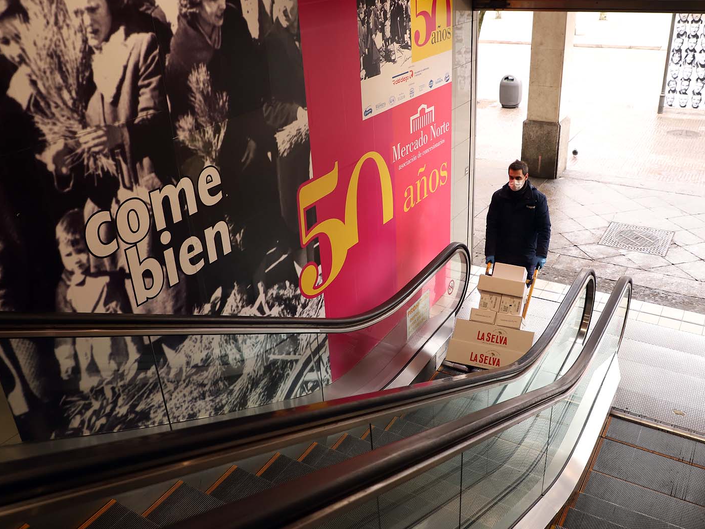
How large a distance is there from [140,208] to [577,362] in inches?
112

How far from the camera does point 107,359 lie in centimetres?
286

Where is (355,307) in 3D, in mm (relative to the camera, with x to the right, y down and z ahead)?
(28, 352, 5539)

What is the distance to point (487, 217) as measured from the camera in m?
6.26

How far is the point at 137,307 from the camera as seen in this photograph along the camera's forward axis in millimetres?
3460

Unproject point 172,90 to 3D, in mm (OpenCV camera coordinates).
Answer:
(-924, -894, 3455)

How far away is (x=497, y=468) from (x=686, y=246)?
19.7 ft

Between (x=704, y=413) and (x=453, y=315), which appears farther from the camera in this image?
(x=453, y=315)

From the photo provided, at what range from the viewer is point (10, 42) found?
268cm

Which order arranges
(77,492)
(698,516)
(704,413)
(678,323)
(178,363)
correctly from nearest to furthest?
(77,492) < (178,363) < (698,516) < (704,413) < (678,323)

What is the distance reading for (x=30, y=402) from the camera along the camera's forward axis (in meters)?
2.73

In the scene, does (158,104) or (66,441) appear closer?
(66,441)

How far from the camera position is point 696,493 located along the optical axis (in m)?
4.37

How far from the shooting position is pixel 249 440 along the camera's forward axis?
2.18m

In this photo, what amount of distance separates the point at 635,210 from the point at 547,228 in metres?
3.68

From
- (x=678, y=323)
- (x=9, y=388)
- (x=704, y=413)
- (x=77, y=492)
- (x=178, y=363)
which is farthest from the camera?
(x=678, y=323)

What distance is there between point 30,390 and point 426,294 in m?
4.15

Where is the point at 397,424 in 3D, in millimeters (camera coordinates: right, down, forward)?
(229, 818, 3421)

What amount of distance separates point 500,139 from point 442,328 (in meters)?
6.91

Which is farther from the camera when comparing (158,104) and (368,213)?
(368,213)

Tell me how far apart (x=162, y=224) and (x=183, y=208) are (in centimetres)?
16

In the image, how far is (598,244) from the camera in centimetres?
835

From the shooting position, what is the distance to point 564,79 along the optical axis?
10061mm
